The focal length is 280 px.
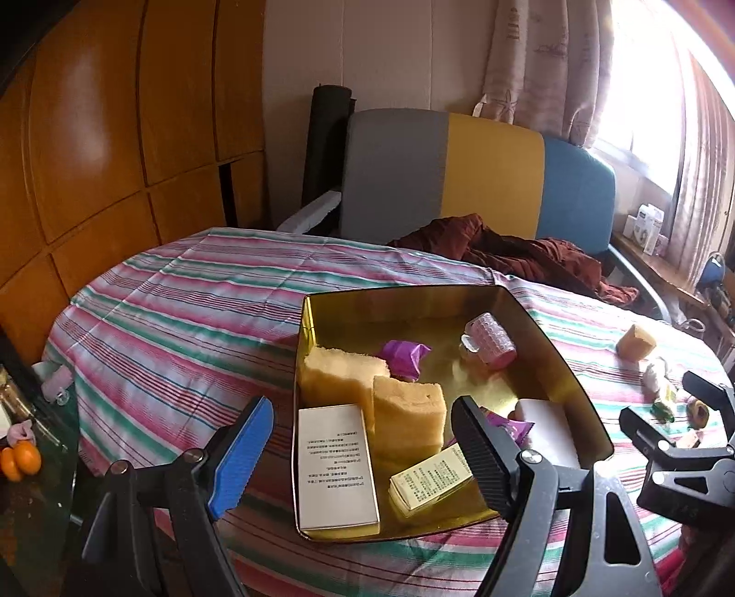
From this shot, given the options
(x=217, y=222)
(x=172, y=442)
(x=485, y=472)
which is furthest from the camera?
(x=217, y=222)

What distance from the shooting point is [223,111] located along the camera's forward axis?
2.711 ft

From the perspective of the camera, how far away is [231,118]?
0.891 m

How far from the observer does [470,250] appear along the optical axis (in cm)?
62.7

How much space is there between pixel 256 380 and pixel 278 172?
4.410ft

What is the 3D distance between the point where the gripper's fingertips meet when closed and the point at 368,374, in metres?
0.116

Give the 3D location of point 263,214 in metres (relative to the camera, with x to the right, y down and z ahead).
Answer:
(-0.512, -0.559, 1.351)

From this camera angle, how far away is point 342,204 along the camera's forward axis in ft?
3.414

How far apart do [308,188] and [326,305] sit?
947mm

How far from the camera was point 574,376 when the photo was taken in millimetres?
231

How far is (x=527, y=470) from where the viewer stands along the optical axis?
0.064 m

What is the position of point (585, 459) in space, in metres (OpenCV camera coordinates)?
(0.229, 0.142, 0.193)

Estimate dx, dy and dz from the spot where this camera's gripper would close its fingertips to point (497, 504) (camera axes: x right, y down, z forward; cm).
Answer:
(4.0, 1.9, -6.7)

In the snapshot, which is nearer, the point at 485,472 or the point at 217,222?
the point at 485,472

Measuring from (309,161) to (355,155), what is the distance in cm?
23.4

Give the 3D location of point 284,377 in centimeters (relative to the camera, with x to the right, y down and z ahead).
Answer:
(-8.7, 6.4, 31.0)

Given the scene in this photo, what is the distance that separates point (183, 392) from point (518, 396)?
39.2 centimetres

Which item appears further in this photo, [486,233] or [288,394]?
[486,233]

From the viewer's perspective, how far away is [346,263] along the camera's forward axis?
0.515 m

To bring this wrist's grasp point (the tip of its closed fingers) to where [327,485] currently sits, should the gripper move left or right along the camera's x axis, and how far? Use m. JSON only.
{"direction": "left", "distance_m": 0.022}

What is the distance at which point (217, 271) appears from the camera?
0.507 m

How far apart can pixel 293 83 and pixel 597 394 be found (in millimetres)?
1583

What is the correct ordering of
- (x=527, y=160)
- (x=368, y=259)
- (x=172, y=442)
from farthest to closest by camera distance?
(x=527, y=160) → (x=368, y=259) → (x=172, y=442)

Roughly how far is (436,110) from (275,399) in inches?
50.72

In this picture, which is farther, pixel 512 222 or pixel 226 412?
pixel 512 222

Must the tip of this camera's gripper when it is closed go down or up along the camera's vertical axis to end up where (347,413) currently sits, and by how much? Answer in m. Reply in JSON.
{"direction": "down", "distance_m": 0.036}

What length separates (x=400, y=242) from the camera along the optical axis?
66.5 cm
